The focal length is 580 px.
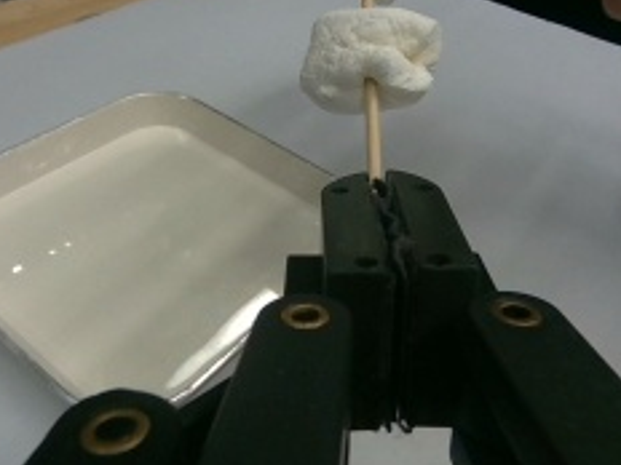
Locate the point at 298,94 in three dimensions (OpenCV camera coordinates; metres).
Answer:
(-0.007, -0.087, 0.361)

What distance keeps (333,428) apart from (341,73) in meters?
0.061

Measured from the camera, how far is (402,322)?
81mm

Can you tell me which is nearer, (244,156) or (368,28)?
(368,28)

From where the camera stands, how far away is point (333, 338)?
0.069 m

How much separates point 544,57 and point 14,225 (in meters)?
0.382

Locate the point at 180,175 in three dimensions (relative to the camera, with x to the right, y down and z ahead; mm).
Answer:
(-66, -29, 295)

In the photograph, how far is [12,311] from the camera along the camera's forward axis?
0.230m

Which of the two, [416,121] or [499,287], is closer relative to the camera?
[499,287]

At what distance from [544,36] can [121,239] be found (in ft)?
1.245

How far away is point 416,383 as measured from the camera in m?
0.081

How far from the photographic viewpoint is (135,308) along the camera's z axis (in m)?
0.236

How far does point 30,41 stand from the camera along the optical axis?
373mm

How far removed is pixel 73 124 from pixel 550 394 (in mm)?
279

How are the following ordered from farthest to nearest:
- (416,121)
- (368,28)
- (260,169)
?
(416,121), (260,169), (368,28)

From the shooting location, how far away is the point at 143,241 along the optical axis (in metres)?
0.261

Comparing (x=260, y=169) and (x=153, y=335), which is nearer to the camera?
(x=153, y=335)

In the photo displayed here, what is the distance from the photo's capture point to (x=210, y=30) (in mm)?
408

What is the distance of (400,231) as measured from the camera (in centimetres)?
8.9

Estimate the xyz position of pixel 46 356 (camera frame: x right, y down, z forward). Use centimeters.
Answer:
(-9.7, 4.6, 21.7)

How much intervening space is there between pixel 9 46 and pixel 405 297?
374 millimetres

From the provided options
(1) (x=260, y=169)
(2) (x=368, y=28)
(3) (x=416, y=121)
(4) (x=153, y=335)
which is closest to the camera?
(2) (x=368, y=28)

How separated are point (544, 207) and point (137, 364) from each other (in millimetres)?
220
